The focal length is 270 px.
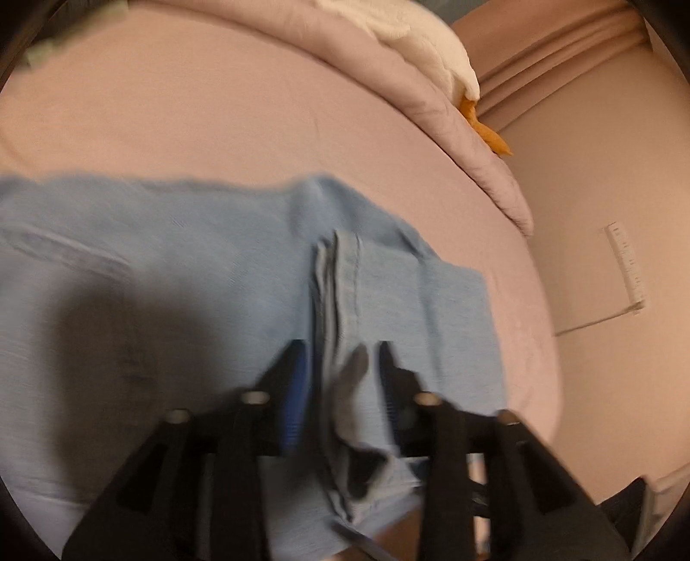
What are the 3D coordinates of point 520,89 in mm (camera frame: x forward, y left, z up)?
(936, -977, 1069)

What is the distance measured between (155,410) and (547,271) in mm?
1348

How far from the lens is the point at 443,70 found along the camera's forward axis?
0.450 m

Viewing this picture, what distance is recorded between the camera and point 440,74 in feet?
1.512

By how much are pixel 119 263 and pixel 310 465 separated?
123 millimetres

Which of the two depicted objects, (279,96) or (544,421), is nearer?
(279,96)

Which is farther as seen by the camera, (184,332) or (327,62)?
(327,62)

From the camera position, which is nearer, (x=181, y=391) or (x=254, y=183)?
(x=181, y=391)

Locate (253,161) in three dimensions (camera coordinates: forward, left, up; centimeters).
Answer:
(15.6, 6.1, 8.0)

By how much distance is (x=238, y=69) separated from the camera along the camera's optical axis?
18.5cm

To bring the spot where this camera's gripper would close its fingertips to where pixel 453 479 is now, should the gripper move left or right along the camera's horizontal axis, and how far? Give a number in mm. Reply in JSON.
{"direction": "right", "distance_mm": 24}

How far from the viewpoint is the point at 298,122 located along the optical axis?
0.204 m

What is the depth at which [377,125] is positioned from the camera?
0.311m

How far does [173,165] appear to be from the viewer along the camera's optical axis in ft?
0.383

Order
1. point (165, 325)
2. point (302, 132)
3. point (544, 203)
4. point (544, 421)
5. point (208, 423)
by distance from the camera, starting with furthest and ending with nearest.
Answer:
point (544, 203), point (544, 421), point (302, 132), point (165, 325), point (208, 423)

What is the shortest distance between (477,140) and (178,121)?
0.613 meters

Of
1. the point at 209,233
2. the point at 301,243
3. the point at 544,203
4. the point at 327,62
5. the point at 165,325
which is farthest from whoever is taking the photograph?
the point at 544,203

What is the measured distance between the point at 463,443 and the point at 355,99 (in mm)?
393

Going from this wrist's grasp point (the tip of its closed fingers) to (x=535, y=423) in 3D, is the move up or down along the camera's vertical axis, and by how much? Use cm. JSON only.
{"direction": "down", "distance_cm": 20.8}

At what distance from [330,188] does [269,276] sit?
0.086 m

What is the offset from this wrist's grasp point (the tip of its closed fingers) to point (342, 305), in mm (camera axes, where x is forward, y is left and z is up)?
(7, 2, 22)

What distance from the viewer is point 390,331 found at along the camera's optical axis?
0.153 metres

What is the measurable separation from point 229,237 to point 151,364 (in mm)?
72

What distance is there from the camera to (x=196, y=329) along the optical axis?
96 millimetres

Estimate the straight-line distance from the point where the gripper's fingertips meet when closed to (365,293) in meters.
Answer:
0.037

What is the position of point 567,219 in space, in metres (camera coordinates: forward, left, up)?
(0.894, -1.045, 0.294)

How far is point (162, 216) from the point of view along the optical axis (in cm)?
10.2
